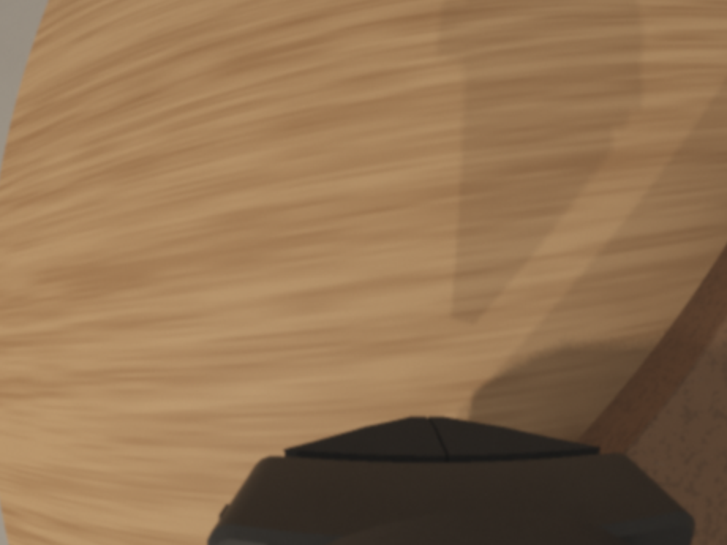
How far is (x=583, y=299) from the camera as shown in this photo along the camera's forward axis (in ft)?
0.570

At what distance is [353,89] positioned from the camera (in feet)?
0.696

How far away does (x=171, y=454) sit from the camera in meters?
0.201

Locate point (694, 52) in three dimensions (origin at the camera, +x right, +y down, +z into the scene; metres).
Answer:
(0.164, -0.110, 0.177)

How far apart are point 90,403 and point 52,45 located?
265 mm

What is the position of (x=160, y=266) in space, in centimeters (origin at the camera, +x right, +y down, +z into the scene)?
(-10.0, -0.2, 21.9)

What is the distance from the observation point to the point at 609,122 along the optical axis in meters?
0.183

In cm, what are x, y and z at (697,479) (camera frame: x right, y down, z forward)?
(10.1, 6.6, 11.1)

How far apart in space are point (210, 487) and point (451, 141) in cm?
18.9

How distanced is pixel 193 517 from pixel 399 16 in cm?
26.4

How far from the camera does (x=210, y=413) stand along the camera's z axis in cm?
20.0

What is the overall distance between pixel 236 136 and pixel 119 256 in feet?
0.287

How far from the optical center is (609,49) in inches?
7.40

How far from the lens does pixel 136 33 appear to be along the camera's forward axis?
0.841ft

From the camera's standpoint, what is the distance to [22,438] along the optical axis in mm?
225

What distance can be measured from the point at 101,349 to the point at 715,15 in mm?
373

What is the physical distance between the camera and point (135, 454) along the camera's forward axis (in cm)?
20.6
